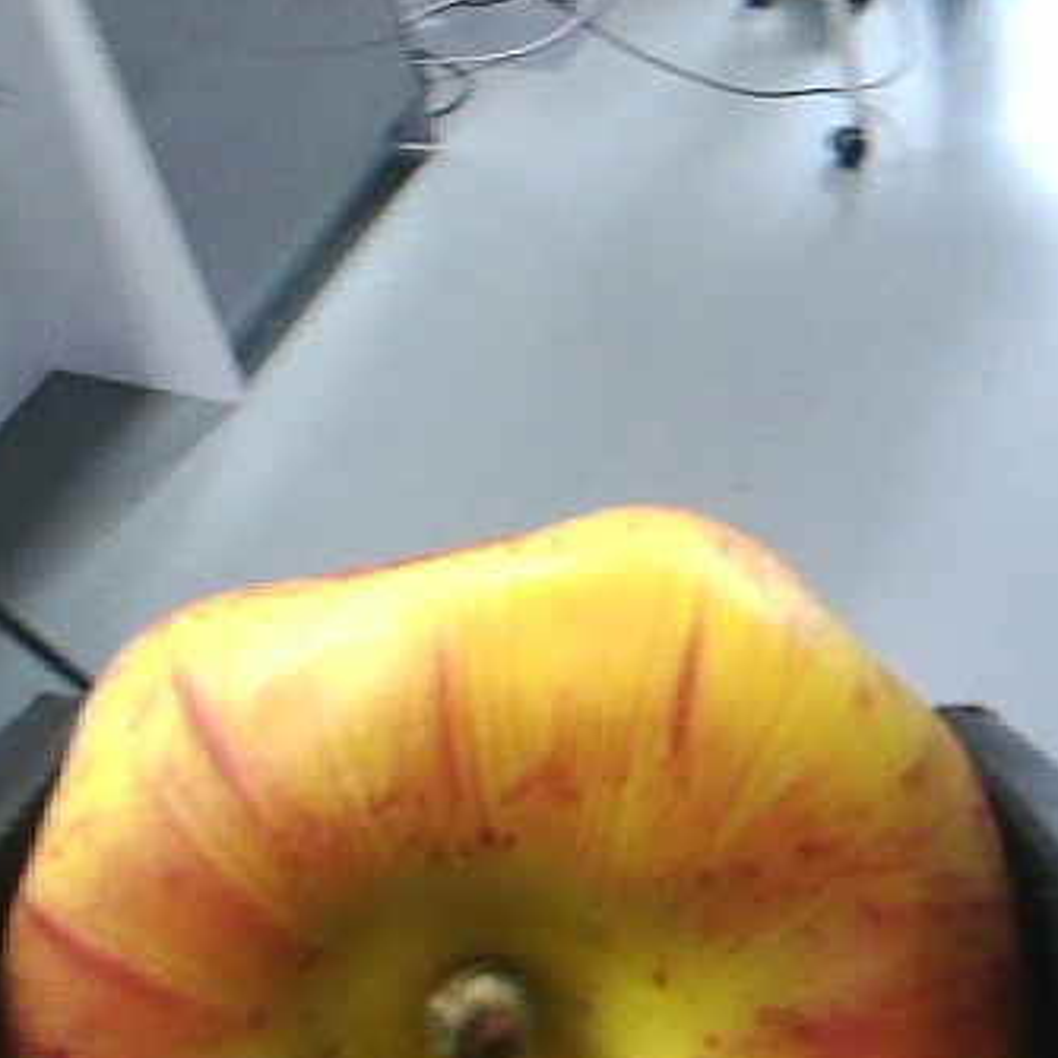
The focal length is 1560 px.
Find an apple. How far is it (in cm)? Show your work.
Position in the image: (514, 885)
Endpoints: (26, 869), (1005, 869)
Apparent size = 1005 - 26 = 979 px
Actual size ~ 5.8 cm
Depth = focal length * actual size / apparent size = 1560 * 5.8 / 979 = 9.2 cm
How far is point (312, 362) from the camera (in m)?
2.14
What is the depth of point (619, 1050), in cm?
8.8
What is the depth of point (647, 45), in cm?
261.9
